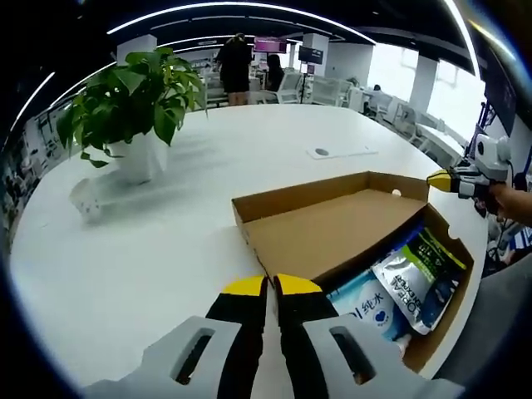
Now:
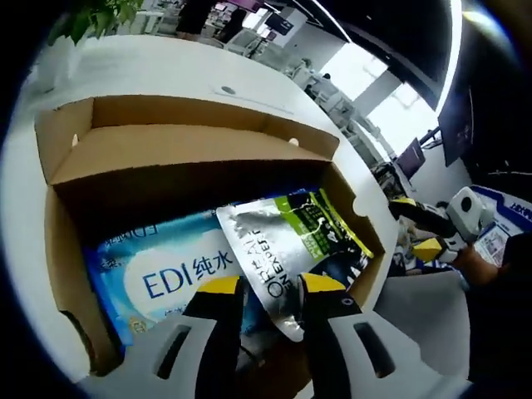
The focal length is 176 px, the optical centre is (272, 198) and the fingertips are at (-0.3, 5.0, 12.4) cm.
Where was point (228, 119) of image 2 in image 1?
[343, 188]
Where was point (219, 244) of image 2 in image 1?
[374, 289]
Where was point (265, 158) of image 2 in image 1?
[392, 229]
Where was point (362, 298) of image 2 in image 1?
[459, 301]
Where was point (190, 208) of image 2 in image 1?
[352, 271]
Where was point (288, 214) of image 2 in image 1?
[410, 257]
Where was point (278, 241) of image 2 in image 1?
[408, 277]
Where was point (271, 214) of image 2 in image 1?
[401, 260]
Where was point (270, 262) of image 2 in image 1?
[407, 291]
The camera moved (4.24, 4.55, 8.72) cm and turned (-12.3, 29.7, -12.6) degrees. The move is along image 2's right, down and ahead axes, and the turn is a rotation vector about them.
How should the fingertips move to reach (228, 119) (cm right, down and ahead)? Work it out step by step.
Match in image 1: (343, 188)
Lens distortion: too large to triangulate
Depth by eye ≈ 25.4 cm
Right of the camera ≈ -7.0 cm
Down from the camera ≈ -12.5 cm
From the fingertips = (right, down, depth) − fingertips = (-7.0, -12.5, 25.4) − (-0.3, 5.0, 12.4) = (-6.7, -17.5, 13.0) cm
Would the fingertips close on that exact spot? no
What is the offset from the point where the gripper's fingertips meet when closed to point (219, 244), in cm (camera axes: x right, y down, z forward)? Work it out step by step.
Match in image 1: (374, 289)
Lens distortion: too large to triangulate
Depth by eye ≈ 13.7 cm
Right of the camera ≈ -4.4 cm
Down from the camera ≈ 3.9 cm
From the fingertips = (right, down, depth) − fingertips = (-4.4, 3.9, 13.7) − (-0.3, 5.0, 12.4) = (-4.1, -1.1, 1.3) cm
Would the fingertips close on that exact spot? maybe
